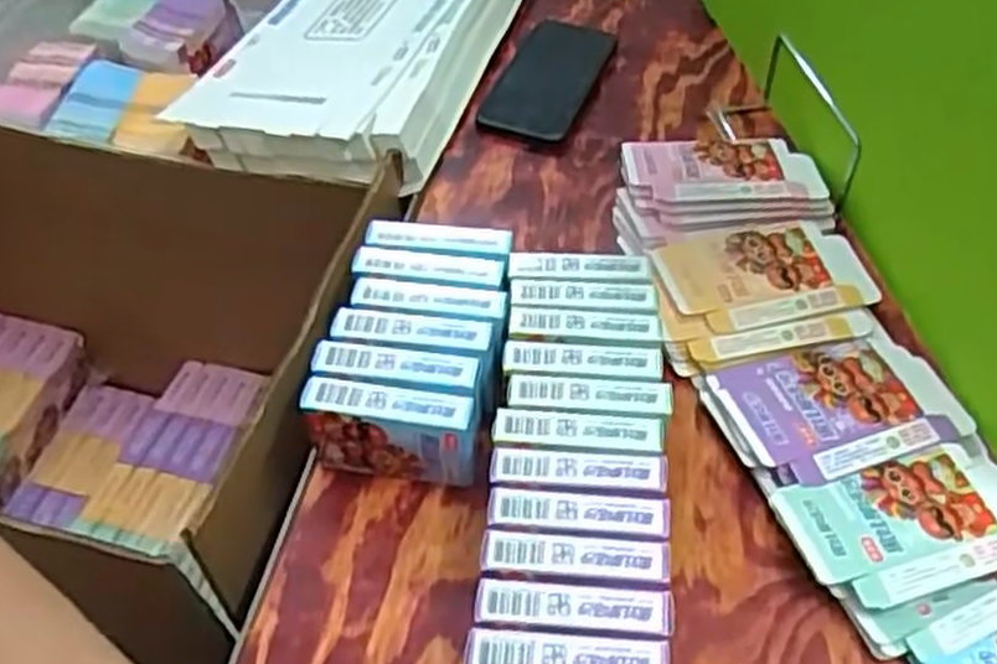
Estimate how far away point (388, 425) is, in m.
0.545
